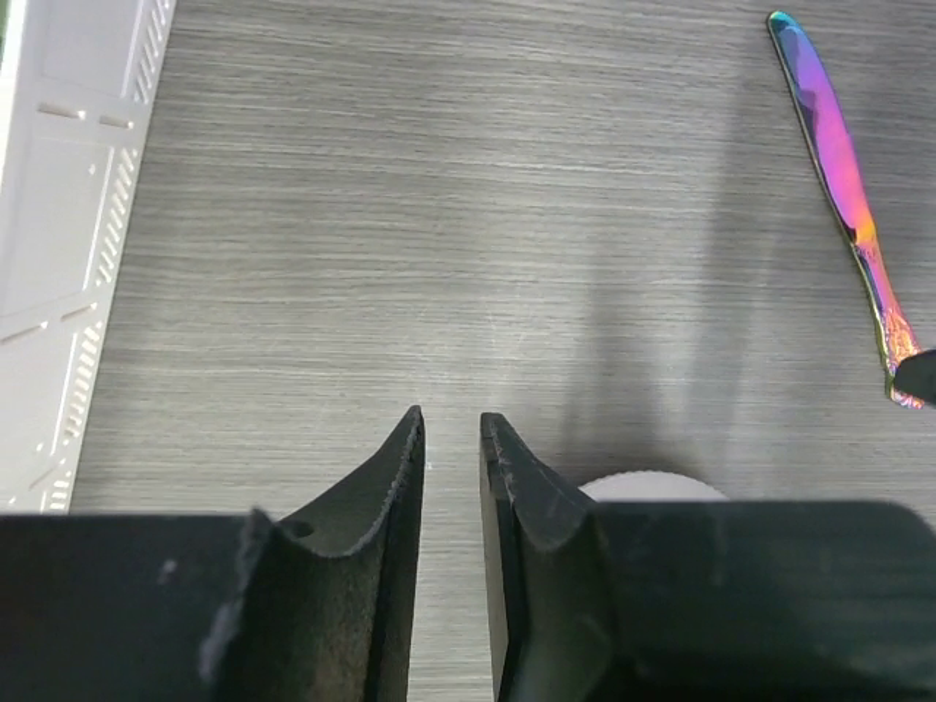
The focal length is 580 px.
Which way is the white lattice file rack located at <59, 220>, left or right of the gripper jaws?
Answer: Left.
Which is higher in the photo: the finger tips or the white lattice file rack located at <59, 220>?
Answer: The white lattice file rack located at <59, 220>.
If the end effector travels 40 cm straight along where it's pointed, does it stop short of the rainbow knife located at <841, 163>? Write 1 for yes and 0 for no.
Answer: 0
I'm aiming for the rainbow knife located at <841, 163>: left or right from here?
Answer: Right.
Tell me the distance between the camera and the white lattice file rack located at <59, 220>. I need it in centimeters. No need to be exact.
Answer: 21 cm.
